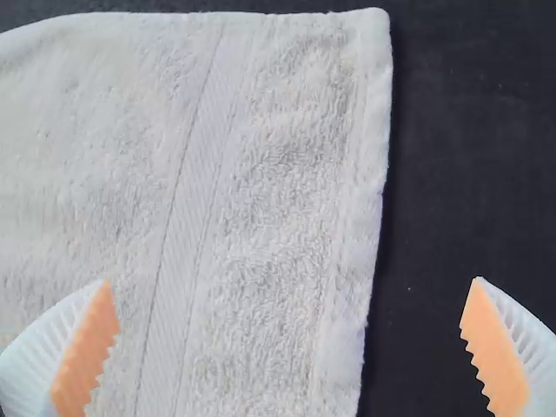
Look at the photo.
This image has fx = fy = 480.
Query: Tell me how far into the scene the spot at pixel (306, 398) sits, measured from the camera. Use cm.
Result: 16.7
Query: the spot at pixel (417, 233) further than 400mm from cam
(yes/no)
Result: no
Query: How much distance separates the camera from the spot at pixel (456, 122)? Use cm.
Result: 19.2
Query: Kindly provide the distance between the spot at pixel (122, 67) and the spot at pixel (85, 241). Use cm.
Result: 9.5
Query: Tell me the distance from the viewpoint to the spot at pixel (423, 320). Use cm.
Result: 17.0
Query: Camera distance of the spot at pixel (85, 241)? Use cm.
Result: 19.9
